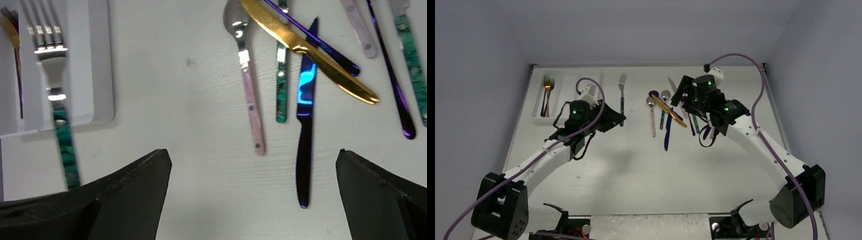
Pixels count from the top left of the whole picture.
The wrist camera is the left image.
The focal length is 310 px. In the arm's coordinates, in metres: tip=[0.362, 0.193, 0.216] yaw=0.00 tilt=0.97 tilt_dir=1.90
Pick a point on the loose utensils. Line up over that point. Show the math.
Loose utensils: at (306, 51)
Where the gripper would land: (336, 139)
Gap right in the picture ≈ -0.031 m
Gap up in the picture ≈ 0.098 m
Picture right, in the arm's axes = (cos(yaw), sin(yaw)) = (cos(0.00), sin(0.00)) = (1.000, 0.000)
Picture up, in the arm's axes = (-sin(yaw), cos(yaw)) = (0.000, 1.000)
Move = gap right × picture right + gap up × picture up = -0.031 × (1.000, 0.000) + 0.098 × (0.000, 1.000) = (-0.031, 0.098) m
New position = tip + move = (0.362, 0.193) + (-0.031, 0.098) = (0.331, 0.291) m
Distance to move = √((-0.031)² + 0.098²) = 0.103 m
Already lined up (within 0.02 m)? 0.103 ≥ 0.02, so no
